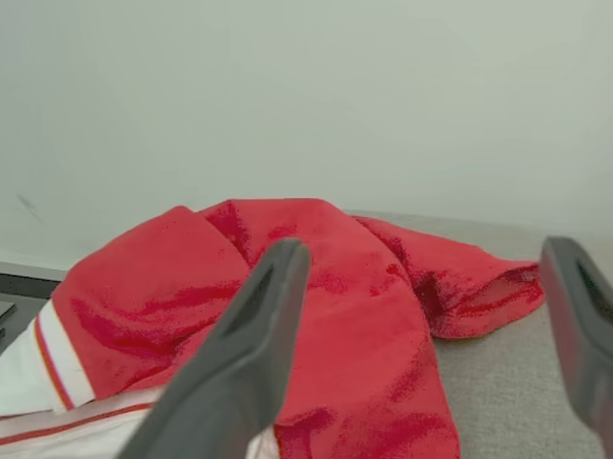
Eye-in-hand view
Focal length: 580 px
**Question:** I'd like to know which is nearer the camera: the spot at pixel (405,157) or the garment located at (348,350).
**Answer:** The garment located at (348,350) is closer to the camera.

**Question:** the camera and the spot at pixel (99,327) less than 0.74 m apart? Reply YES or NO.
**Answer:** YES.

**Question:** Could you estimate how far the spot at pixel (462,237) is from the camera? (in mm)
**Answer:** Depth: 426 mm.

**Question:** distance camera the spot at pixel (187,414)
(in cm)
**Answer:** The depth is 7.3 cm.

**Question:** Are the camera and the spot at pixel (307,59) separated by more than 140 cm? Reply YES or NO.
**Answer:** NO.

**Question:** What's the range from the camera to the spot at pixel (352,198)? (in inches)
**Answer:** 29.5 in.

